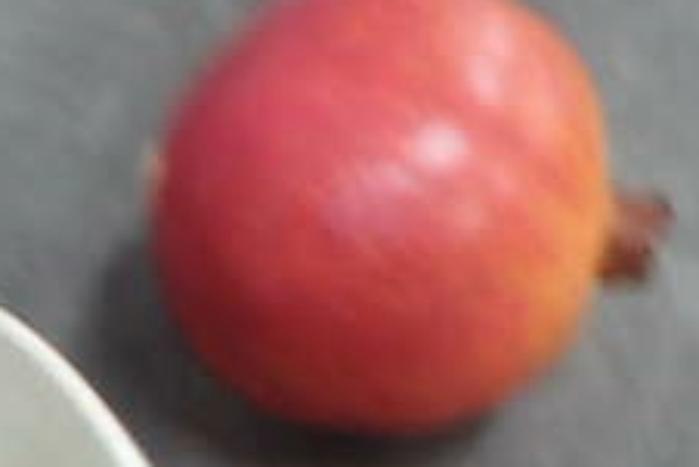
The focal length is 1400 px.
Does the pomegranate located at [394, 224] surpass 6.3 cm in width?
yes
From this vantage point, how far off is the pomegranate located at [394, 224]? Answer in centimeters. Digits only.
22.0
